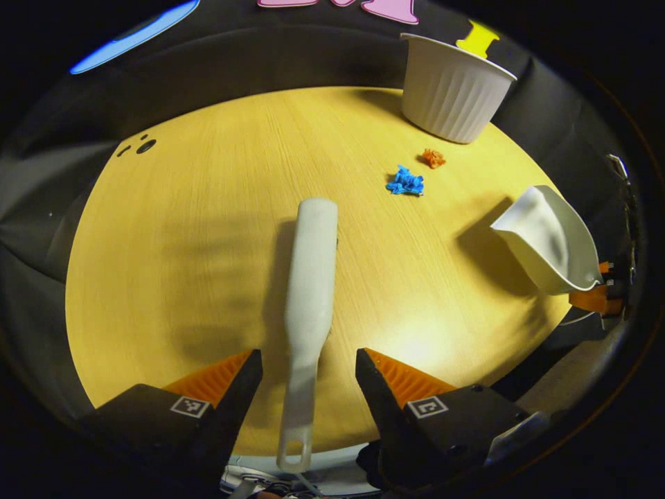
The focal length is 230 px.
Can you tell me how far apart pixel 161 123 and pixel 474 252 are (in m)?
0.738

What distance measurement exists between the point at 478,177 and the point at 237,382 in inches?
18.42

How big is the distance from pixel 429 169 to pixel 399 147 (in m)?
0.067

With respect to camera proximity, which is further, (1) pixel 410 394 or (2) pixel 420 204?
(2) pixel 420 204

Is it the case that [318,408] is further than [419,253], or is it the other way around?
[419,253]

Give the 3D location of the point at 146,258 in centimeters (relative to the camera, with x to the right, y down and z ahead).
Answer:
(-24.2, 1.2, 21.5)

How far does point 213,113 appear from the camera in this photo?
0.360 m

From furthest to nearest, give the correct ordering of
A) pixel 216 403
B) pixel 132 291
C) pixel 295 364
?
1. pixel 132 291
2. pixel 295 364
3. pixel 216 403

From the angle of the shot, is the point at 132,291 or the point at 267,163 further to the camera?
the point at 267,163

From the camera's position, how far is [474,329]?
0.211m

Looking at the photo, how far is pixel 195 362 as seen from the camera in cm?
17.1

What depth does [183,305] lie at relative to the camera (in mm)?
197

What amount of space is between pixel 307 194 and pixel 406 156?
0.628 ft

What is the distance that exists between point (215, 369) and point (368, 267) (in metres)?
0.183

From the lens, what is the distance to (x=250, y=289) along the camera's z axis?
0.216 meters

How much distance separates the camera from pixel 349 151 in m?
0.317

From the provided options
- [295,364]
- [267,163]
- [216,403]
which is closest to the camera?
[216,403]

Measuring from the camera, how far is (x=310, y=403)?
0.373 feet

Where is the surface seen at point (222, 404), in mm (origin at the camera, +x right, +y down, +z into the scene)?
(-46, 79, 66)

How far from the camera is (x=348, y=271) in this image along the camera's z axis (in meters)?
0.233

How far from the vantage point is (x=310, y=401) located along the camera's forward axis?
115mm

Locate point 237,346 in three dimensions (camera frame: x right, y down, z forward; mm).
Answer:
(-91, 111, 186)

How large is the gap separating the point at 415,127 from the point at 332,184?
0.880 ft
